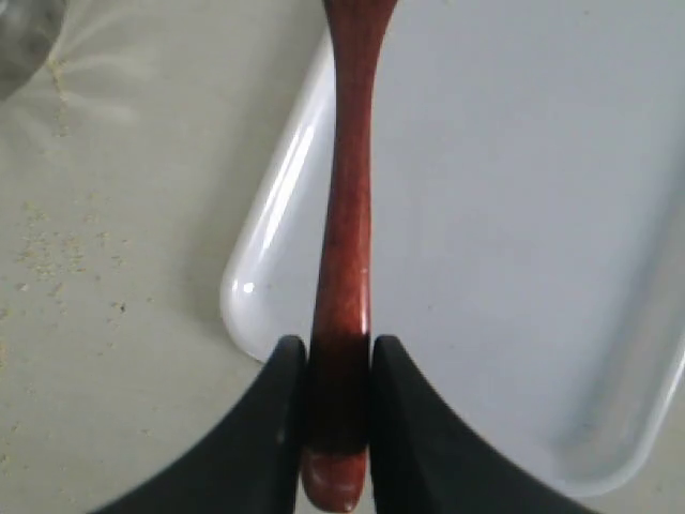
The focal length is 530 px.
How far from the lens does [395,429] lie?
8.1cm

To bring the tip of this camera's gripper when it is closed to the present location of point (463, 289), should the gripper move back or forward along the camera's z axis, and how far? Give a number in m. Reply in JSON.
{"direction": "forward", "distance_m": 0.123}

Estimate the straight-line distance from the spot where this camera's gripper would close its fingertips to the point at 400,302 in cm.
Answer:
13.0

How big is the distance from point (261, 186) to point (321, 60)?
0.231ft

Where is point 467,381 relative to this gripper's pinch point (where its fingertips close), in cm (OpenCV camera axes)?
(5.8, 3.4, 11.8)

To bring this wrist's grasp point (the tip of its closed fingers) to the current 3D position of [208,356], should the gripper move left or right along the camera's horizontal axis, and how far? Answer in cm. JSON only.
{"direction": "left", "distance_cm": 6.4}

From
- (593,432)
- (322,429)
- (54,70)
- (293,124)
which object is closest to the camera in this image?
(322,429)

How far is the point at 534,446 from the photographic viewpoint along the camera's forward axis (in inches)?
9.04

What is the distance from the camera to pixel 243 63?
0.275m

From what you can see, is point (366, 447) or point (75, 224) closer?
point (366, 447)

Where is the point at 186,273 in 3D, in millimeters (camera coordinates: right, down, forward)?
(-77, 20, 267)

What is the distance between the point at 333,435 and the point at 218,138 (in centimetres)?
20.2

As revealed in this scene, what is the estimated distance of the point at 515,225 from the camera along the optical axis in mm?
242

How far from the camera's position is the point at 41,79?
0.963 ft

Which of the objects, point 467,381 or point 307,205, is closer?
point 467,381

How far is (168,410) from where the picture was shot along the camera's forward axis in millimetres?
260

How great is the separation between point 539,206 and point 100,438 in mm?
240

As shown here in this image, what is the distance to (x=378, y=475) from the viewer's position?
0.097m

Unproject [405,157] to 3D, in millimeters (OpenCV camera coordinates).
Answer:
(31, -37, 254)

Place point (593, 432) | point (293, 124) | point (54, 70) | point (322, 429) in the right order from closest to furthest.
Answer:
point (322, 429) < point (593, 432) < point (293, 124) < point (54, 70)

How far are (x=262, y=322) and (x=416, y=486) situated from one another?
0.196 metres

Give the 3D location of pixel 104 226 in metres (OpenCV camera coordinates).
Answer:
(-0.123, -0.004, 0.277)

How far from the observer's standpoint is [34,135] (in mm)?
291

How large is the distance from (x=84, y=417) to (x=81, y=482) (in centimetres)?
3.1

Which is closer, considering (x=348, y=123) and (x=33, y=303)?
(x=348, y=123)

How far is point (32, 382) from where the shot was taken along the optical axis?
0.274 metres
